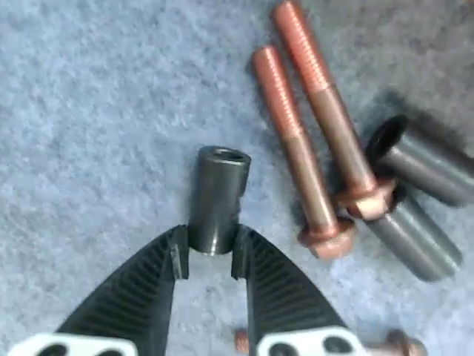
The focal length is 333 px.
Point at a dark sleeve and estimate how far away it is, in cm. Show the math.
Location: (218, 189)
Edge pixels: (208, 254), (226, 148)
Size in pixels = sqrt((226 - 208)^2 + (254 - 148)^2) = 108 px
True size: about 3.7 cm
Depth = focal length * true size / size in pixels = 333 * 3.7 / 108 = 11.4 cm
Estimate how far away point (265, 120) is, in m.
0.117
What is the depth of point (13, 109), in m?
0.118
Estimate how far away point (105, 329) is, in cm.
7.9
